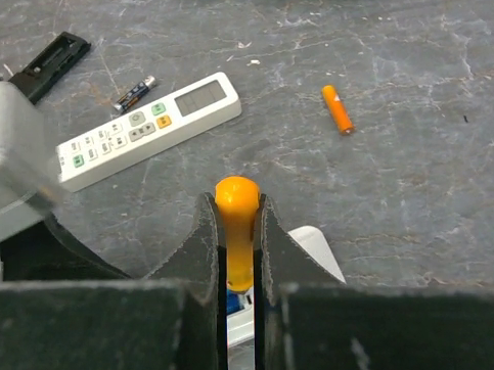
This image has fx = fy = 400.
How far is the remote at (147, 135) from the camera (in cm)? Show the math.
Actual size ≈ 3.6 cm
Opposite edges: (136, 111), (156, 153)
Apparent size = sqrt((156 - 136)^2 + (153 - 111)^2) = 47 px
Distance = focal length * actual size / apparent size = 400 * 3.6 / 47 = 30.6 cm
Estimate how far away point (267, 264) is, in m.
0.093
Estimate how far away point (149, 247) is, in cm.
27.3
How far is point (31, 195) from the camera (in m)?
0.105
